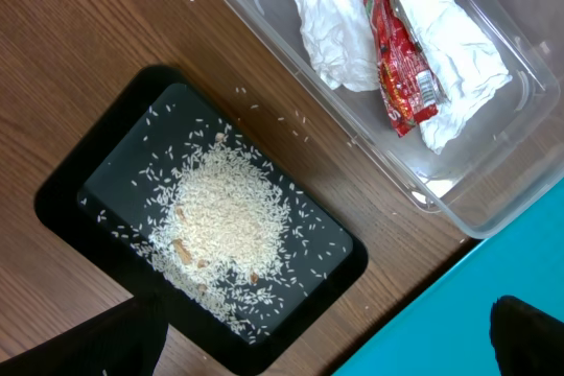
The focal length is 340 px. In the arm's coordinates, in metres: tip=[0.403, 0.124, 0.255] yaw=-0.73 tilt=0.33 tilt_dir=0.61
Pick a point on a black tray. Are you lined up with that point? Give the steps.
Black tray: pixel (87, 188)
Going straight down, the gripper lands at: (310, 186)
Offset right in the image ≈ -0.226 m
Offset up in the image ≈ -0.002 m
Image right, in the arm's axes = (cos(yaw), sin(yaw)) = (cos(-0.73), sin(-0.73)) = (0.745, -0.667)
Image up, in the arm's axes = (-sin(yaw), cos(yaw)) = (0.667, 0.745)
Move = offset right × image right + offset up × image up = -0.226 × (0.745, -0.667) + (-0.002) × (0.667, 0.745) = (-0.170, 0.149) m
Goal = tip + move = (0.403, 0.124) + (-0.170, 0.149) = (0.233, 0.273) m
Length of the move = √((-0.170)² + 0.149²) = 0.226 m
Lined up (within 0.02 m)? 0.226 ≥ 0.02, so no
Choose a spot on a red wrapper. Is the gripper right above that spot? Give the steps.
Red wrapper: pixel (409, 89)
Going straight down, the gripper lands at: (310, 186)
Offset right in the image ≈ 0.093 m
Offset up in the image ≈ 0.097 m
Image right, in the arm's axes = (cos(yaw), sin(yaw)) = (cos(-0.73), sin(-0.73)) = (0.745, -0.667)
Image up, in the arm's axes = (-sin(yaw), cos(yaw)) = (0.667, 0.745)
Move = offset right × image right + offset up × image up = 0.093 × (0.745, -0.667) + 0.097 × (0.667, 0.745) = (0.134, 0.010) m
Goal = tip + move = (0.403, 0.124) + (0.134, 0.010) = (0.537, 0.134) m
Length of the move = √(0.134² + 0.010²) = 0.134 m
Lined up (within 0.02 m)? 0.134 ≥ 0.02, so no
